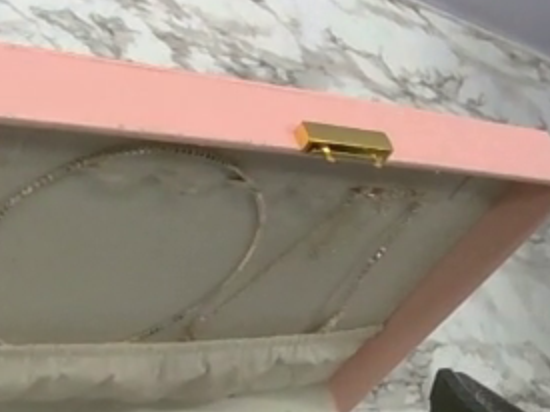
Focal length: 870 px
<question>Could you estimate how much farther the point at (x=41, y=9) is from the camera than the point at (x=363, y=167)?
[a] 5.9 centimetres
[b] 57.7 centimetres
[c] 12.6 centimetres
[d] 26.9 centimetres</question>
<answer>d</answer>
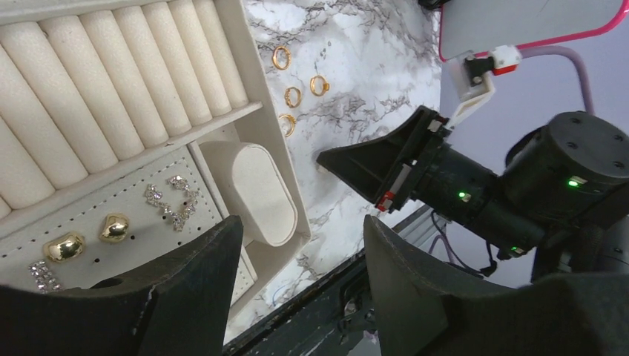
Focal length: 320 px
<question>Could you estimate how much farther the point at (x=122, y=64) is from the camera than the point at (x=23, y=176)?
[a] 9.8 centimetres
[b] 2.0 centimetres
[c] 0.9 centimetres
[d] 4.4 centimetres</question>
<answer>b</answer>
